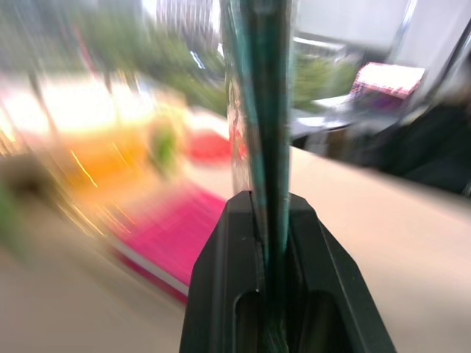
From where this photo was taken, how far away is the point at 141,258, in metres? Return JSON. -> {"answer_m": 0.313}
Between the point at 315,262 and the point at 461,111, which is further from where the shot was taken? Return JSON. -> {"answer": "point at 461,111"}
How much distance separates the camera from the point at 319,227, in metres? Return JSON. -> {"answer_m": 0.069}
